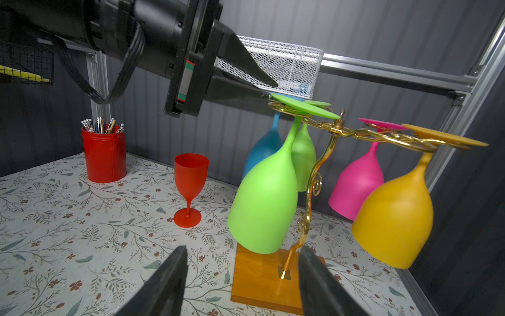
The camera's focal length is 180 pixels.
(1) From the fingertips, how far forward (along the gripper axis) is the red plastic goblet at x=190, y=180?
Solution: 28.3cm.
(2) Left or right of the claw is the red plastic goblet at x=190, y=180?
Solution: Left.
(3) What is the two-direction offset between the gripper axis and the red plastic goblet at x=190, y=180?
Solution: Left by 12.0cm, then down by 15.0cm.
